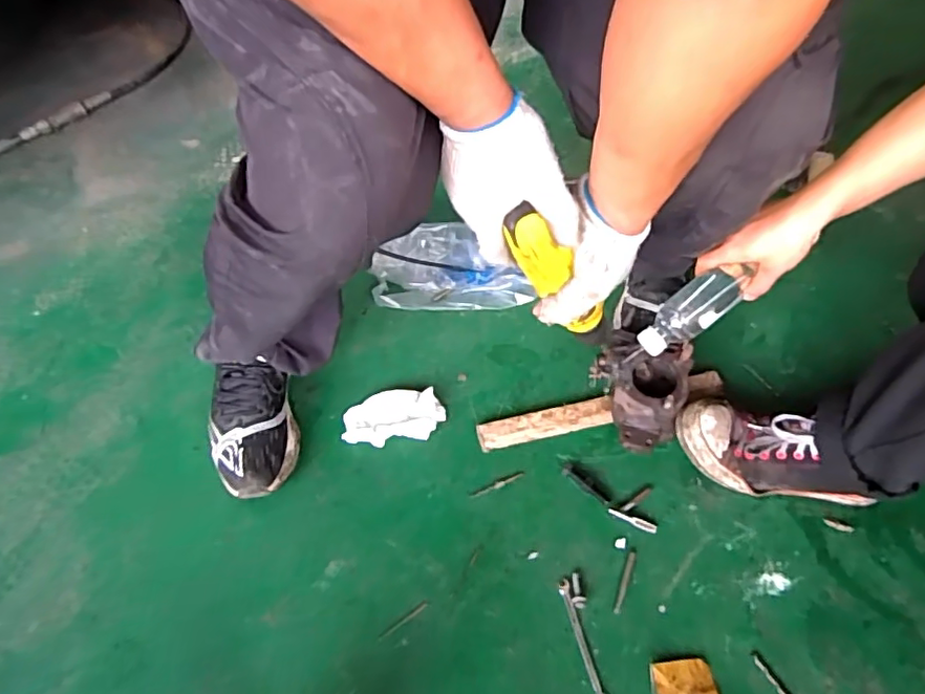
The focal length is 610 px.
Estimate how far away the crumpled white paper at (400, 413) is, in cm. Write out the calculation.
Endpoints: (344, 426), (445, 409)
Physical size ≈ 13.9 cm
Size in the image = √((445 - 344)² + (426 - 409)²) = 102 px
Depth = focal length × physical size / size in the image = 610 × 13.9 / 102 = 83.1 cm
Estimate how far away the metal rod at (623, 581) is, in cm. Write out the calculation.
Endpoints: (634, 549), (614, 614)
Physical size ≈ 7.5 cm
Size in the image = √((634 - 614)² + (614 - 549)²) = 68 px
Depth = focal length × physical size / size in the image = 610 × 7.5 / 68 = 67.3 cm
